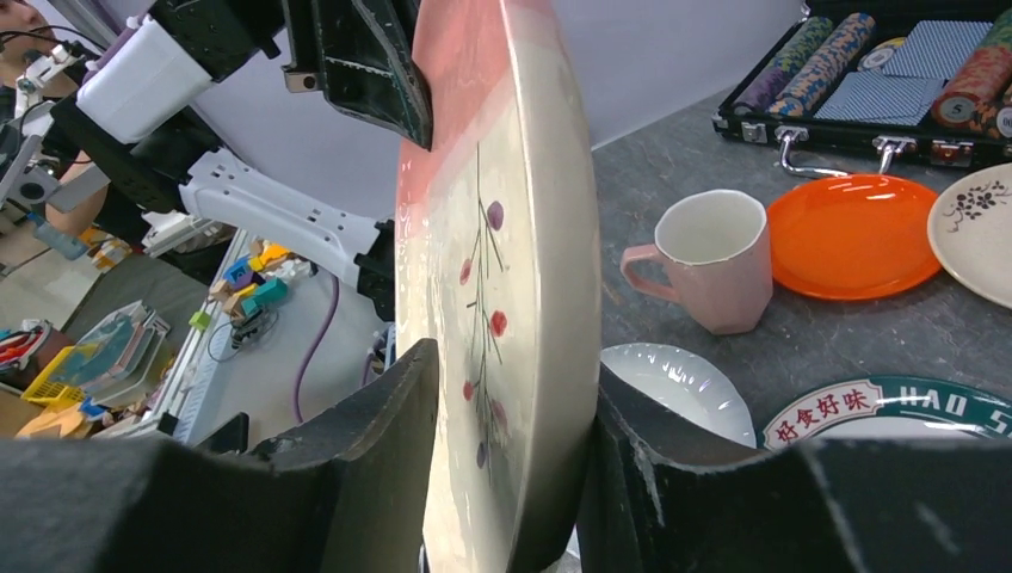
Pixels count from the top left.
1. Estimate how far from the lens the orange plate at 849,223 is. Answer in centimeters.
Approx. 46.9 centimeters
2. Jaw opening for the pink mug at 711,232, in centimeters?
Approx. 10.3 centimeters
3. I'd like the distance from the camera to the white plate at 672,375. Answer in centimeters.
Approx. 42.7 centimeters
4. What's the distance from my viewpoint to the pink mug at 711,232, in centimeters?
Approx. 44.5 centimeters
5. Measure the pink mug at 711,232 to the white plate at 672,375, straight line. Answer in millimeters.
Approx. 128 millimeters
